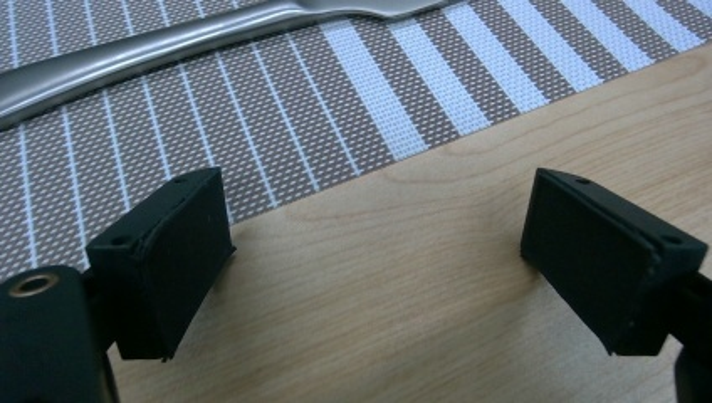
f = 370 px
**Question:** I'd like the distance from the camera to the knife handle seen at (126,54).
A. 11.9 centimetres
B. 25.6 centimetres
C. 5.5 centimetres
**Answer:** A

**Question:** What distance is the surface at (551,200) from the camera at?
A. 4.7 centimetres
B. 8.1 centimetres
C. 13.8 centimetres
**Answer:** B

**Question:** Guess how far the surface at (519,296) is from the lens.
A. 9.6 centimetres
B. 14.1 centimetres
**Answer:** A

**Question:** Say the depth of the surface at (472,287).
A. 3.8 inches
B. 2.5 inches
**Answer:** A

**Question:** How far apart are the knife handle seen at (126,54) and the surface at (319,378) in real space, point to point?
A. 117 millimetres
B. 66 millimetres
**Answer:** A

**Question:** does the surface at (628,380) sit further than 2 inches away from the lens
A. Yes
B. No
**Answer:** A

